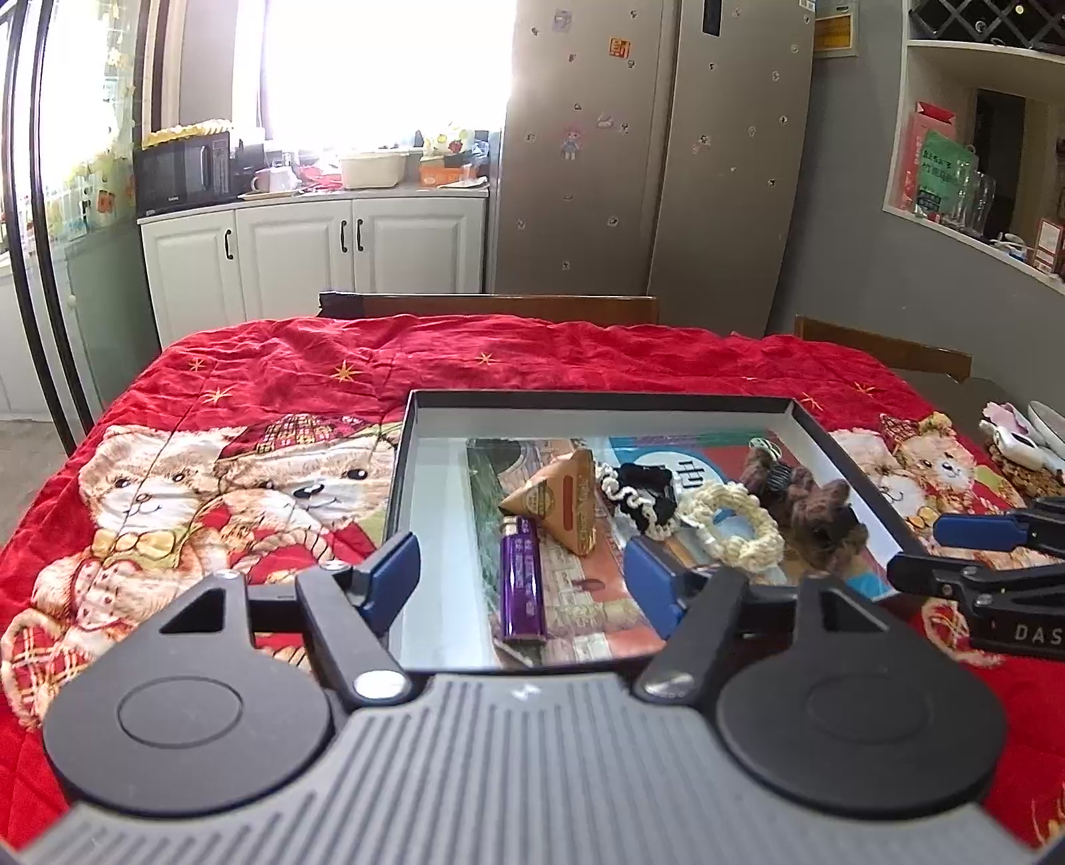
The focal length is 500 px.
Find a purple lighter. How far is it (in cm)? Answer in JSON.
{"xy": [523, 623], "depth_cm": 21.6}
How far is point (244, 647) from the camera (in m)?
0.062
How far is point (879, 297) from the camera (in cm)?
106.2
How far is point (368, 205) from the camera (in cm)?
148.8
